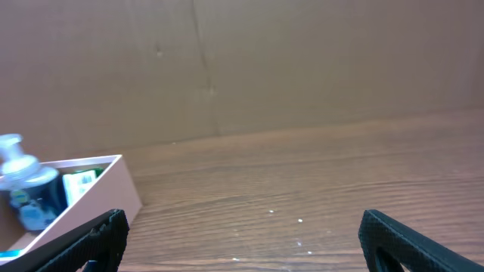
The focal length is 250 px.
Q: side-to-side offset of the bottle from fingertips
In cm, please. Return JSON. Positive means left.
A: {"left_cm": 30.4}
Q: Along the gripper's pointing direction, how far is the fingertip plane from the bottle? In cm, please. Return JSON.
A: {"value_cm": 21.5}
